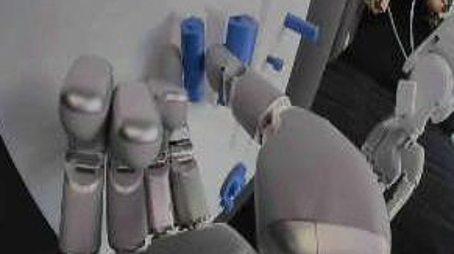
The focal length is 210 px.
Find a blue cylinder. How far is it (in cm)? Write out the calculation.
Position in the image: (241, 28)
Edge pixels: (227, 36), (255, 41)
Size in the image = √((255 - 227)² + (41 - 36)²) = 28 px
Actual size ≈ 2.2 cm
Distance = focal length × actual size / size in the image = 210 × 2.2 / 28 = 16.5 cm
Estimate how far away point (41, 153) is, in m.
0.10
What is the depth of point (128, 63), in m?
0.13
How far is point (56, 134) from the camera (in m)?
0.11
